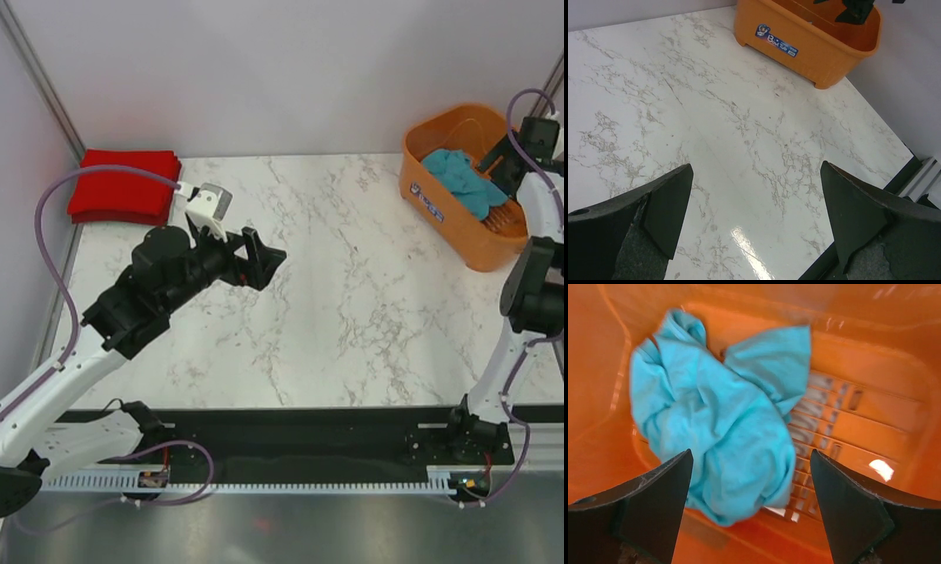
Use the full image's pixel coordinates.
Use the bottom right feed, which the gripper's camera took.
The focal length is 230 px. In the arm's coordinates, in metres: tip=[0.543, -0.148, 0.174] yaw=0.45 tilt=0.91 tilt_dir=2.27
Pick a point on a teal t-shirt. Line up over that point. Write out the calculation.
Teal t-shirt: at (725, 430)
Going straight down, the gripper lands at: (776, 445)
Error right in the picture ≈ -0.052 m
Error up in the picture ≈ 0.016 m
Picture right, in the arm's axes = (cos(yaw), sin(yaw)) = (cos(0.45), sin(0.45)) = (0.900, 0.435)
Picture up, in the arm's axes = (-sin(yaw), cos(yaw)) = (-0.435, 0.900)
Move = error right · picture right + error up · picture up = -0.052 · (0.900, 0.435) + 0.016 · (-0.435, 0.900) = (-0.054, -0.008) m
New position = tip + move = (0.543, -0.148) + (-0.054, -0.008) = (0.489, -0.156) m
Length of the move = √((-0.054)² + (-0.008)²) = 0.055 m
Lined up before moving (within 0.02 m)? 0.055 ≥ 0.02, so no
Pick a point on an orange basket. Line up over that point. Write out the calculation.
Orange basket: at (894, 319)
Going straight down, the gripper lands at: (776, 445)
Error right in the picture ≈ 0.101 m
Error up in the picture ≈ 0.106 m
Picture right, in the arm's axes = (cos(yaw), sin(yaw)) = (cos(0.45), sin(0.45)) = (0.900, 0.435)
Picture up, in the arm's axes = (-sin(yaw), cos(yaw)) = (-0.435, 0.900)
Move = error right · picture right + error up · picture up = 0.101 · (0.900, 0.435) + 0.106 · (-0.435, 0.900) = (0.045, 0.139) m
New position = tip + move = (0.543, -0.148) + (0.045, 0.139) = (0.588, -0.009) m
Length of the move = √(0.045² + 0.139²) = 0.146 m
Lined up before moving (within 0.02 m)? 0.146 ≥ 0.02, so no
